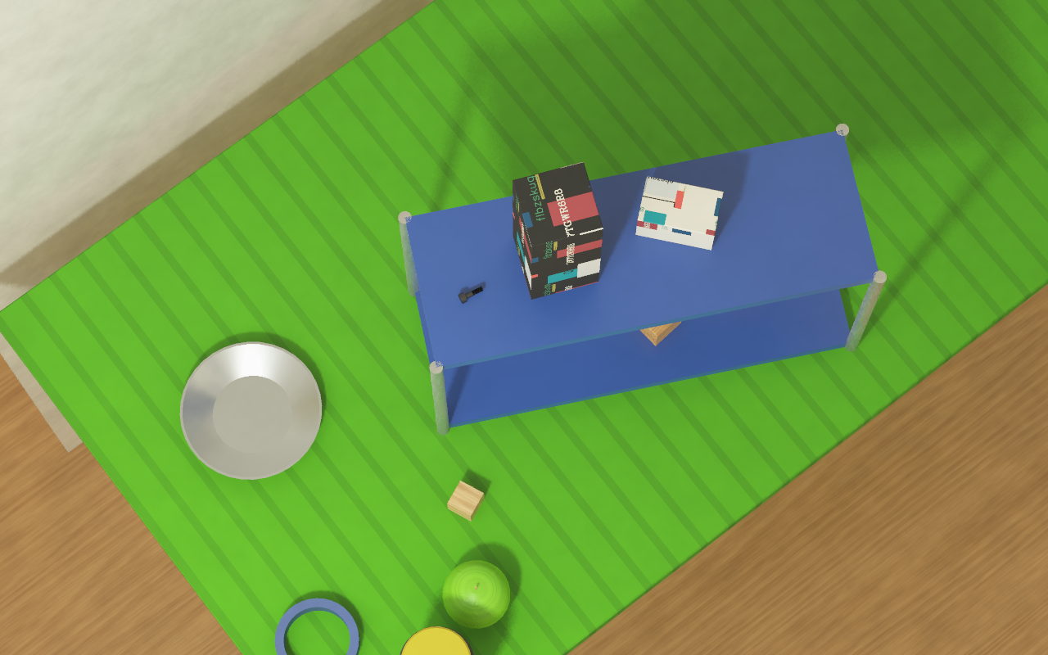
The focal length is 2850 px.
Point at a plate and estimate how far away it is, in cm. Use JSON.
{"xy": [250, 410], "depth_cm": 335.2}
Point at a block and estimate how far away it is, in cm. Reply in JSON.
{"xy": [465, 500], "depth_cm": 329.6}
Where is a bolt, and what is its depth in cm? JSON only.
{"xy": [469, 295], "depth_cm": 308.8}
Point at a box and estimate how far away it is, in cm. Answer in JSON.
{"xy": [557, 230], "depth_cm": 291.2}
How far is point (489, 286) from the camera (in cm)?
309.9
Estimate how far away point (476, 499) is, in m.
3.296
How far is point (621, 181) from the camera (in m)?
3.131
